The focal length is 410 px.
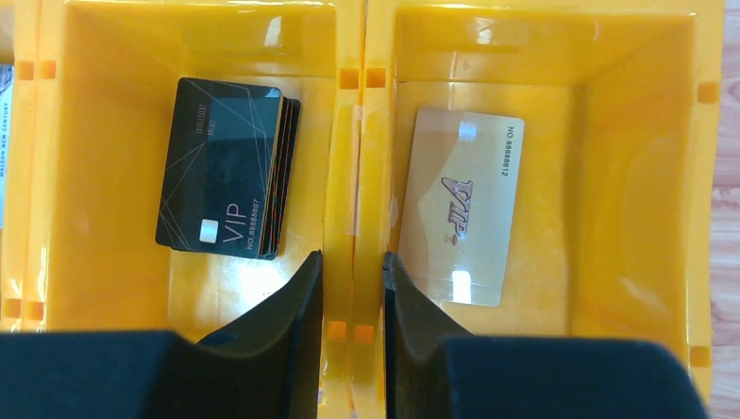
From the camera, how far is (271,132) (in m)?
0.196

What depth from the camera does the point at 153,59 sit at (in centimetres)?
18.7

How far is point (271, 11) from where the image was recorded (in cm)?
14.6

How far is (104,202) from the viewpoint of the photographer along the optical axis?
0.171 m

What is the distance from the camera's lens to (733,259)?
0.205m

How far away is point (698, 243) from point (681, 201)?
15 millimetres

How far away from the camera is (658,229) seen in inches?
5.72

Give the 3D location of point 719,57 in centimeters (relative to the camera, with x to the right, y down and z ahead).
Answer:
(11.7, -5.1, 13.4)

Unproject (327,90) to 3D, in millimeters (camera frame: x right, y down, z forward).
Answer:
(-23, -63, 215)

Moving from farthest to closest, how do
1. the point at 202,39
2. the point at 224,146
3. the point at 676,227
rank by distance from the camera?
1. the point at 224,146
2. the point at 202,39
3. the point at 676,227

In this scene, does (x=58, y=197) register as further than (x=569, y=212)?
No

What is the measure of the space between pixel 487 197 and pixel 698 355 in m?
0.103

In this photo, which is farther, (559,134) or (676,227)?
(559,134)

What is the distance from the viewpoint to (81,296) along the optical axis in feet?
0.533

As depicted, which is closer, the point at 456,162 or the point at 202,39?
the point at 202,39

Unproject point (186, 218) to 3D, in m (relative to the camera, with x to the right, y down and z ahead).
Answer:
(-0.090, 0.004, 0.200)

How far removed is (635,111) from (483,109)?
0.069m

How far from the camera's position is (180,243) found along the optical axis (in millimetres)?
200

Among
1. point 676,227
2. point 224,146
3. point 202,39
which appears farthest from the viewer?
point 224,146

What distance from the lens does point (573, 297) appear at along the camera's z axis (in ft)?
0.679

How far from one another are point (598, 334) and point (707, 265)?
62mm

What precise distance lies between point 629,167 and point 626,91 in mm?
33
